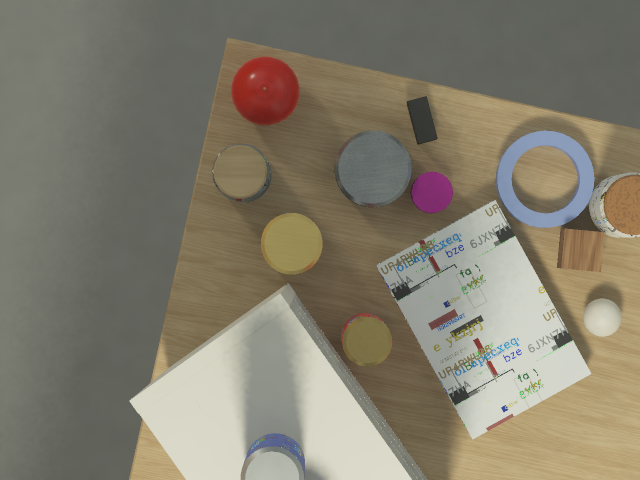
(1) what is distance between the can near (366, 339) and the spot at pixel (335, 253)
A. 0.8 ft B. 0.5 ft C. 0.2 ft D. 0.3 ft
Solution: B
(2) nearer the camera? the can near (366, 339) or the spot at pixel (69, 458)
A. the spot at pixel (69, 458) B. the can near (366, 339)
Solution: B
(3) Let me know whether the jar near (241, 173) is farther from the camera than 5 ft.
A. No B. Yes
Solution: B
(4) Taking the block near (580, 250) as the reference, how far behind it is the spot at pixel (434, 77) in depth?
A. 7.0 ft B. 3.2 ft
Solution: B
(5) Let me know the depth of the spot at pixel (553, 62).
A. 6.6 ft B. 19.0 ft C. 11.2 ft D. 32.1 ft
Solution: C
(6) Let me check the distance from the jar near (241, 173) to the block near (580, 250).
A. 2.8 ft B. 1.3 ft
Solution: B
